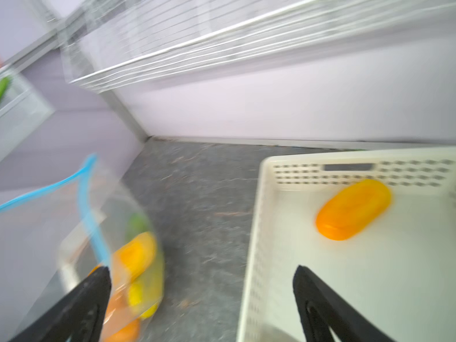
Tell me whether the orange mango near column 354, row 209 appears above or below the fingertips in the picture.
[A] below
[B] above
[B]
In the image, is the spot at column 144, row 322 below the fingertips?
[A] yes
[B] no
[A]
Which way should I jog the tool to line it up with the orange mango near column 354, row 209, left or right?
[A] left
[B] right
[B]
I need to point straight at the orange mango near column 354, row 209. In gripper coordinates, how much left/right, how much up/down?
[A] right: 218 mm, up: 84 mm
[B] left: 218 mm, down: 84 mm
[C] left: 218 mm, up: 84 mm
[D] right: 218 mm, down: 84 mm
[D]
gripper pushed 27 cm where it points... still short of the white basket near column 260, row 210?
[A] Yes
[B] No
[B]
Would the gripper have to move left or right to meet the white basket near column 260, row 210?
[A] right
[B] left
[A]
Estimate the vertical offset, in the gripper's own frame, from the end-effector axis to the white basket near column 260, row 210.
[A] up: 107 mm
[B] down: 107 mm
[B]
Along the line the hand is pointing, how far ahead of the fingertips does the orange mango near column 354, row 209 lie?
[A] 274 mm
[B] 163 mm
[B]
